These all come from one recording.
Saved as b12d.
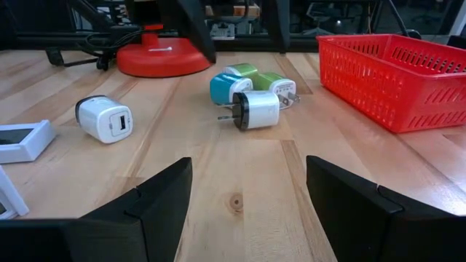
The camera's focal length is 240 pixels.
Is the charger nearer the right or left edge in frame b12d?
left
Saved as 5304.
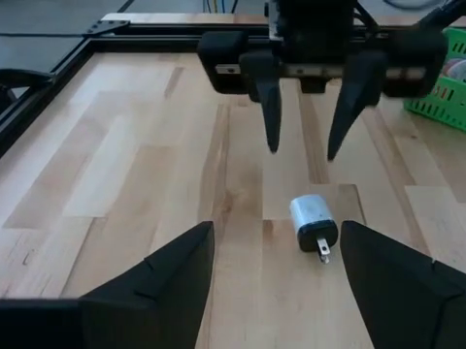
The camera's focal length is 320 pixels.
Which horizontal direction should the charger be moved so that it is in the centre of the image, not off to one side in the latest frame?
left
